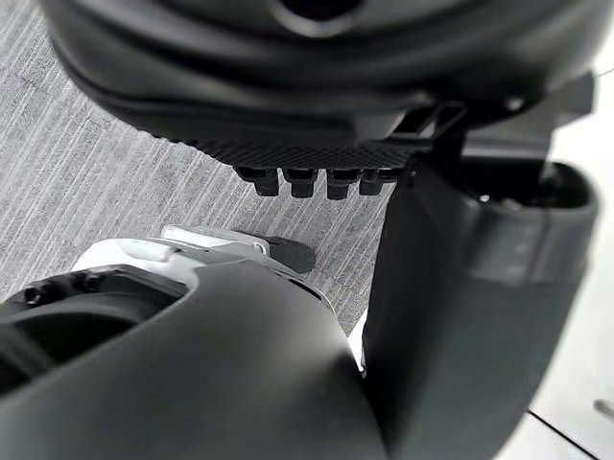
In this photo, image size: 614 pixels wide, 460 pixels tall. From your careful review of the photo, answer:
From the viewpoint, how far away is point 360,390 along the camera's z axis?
0.071m

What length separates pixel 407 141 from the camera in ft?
0.205

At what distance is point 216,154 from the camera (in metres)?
0.078

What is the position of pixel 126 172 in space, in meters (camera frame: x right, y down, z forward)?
(-0.392, -0.145, 0.565)

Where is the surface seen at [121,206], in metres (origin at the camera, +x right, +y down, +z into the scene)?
(-0.406, -0.079, 0.571)

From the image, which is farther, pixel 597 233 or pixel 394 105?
pixel 597 233

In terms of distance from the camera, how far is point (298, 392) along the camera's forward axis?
0.061 meters

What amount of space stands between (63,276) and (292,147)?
0.096m

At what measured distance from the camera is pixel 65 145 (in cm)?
54.6

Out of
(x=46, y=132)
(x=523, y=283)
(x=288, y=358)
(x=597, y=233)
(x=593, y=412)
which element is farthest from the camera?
(x=46, y=132)

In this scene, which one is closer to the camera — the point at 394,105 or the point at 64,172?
the point at 394,105

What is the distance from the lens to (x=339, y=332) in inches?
3.81

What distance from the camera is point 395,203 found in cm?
6.5

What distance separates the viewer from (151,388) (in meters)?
0.048

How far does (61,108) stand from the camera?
1.764 feet

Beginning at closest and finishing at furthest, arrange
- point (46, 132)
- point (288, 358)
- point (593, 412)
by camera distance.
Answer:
1. point (288, 358)
2. point (593, 412)
3. point (46, 132)

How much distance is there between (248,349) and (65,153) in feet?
2.346

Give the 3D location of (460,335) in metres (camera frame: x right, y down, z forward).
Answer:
(0.022, 0.015, 0.046)

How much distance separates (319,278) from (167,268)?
20.50 inches

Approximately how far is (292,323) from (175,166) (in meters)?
0.602

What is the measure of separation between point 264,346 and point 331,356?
1.9 cm

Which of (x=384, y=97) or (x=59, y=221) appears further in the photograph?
(x=59, y=221)
